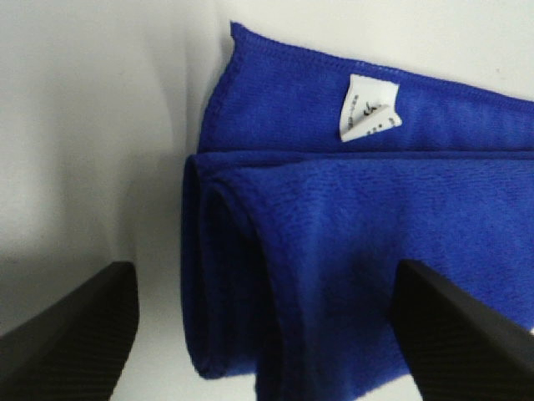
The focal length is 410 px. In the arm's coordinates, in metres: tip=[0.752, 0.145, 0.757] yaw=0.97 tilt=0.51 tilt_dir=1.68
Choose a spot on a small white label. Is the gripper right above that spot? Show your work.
Small white label: at (368, 108)
Going straight down, the gripper lands at: (265, 290)
Offset right in the image ≈ 0.057 m
Offset up in the image ≈ 0.060 m
Image right, in the arm's axes = (cos(yaw), sin(yaw)) = (cos(0.97), sin(0.97)) = (0.565, 0.825)
Image up, in the arm's axes = (-sin(yaw), cos(yaw)) = (-0.825, 0.565)
Move = offset right × image right + offset up × image up = 0.057 × (0.565, 0.825) + 0.060 × (-0.825, 0.565) = (-0.017, 0.081) m
New position = tip + move = (0.752, 0.145) + (-0.017, 0.081) = (0.735, 0.226) m
Length of the move = √((-0.017)² + 0.081²) = 0.083 m
Lined up (within 0.02 m)? 0.083 ≥ 0.02, so no
